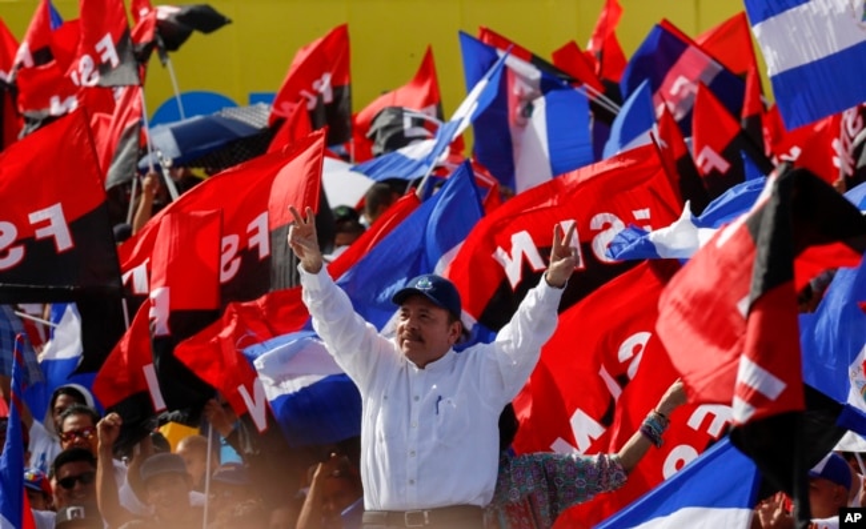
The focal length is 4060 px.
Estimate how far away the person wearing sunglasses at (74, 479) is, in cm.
1604.7
